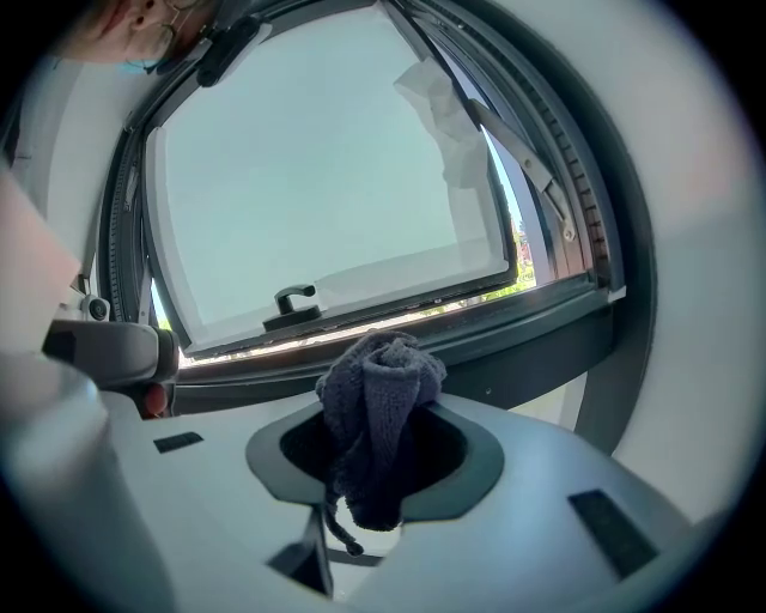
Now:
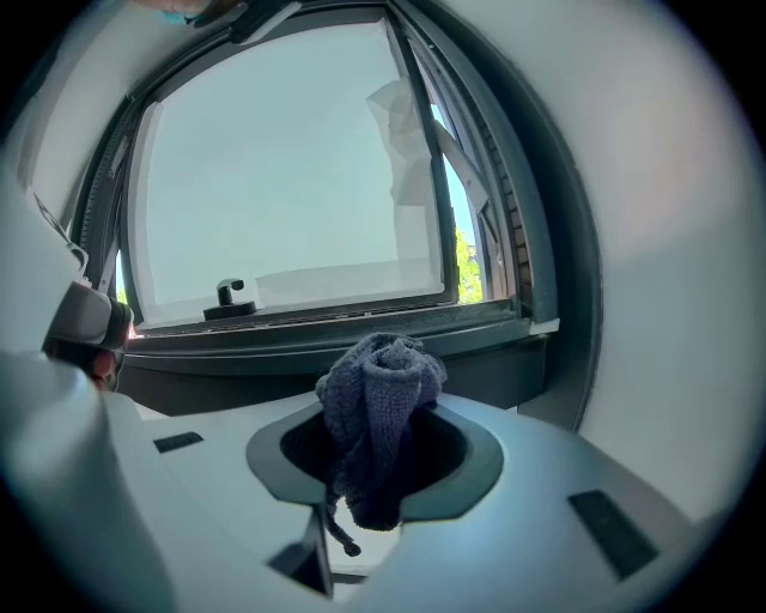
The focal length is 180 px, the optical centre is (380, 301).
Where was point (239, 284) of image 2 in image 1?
[311, 290]
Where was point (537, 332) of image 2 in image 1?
[612, 299]
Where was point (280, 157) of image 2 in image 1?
[316, 154]
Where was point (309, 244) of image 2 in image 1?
[366, 239]
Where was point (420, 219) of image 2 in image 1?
[474, 200]
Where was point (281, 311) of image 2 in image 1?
[348, 311]
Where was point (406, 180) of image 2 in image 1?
[466, 163]
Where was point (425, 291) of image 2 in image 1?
[489, 271]
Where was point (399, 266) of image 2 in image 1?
[459, 249]
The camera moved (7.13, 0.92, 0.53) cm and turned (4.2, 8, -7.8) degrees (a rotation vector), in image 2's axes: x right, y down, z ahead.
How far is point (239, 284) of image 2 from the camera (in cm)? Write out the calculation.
Same point in image 1: (311, 290)
Lens distortion: too large to triangulate
Depth ~ 21.3 cm
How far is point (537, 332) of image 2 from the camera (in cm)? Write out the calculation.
Same point in image 1: (612, 299)
Lens distortion: too large to triangulate
Depth ~ 11.4 cm
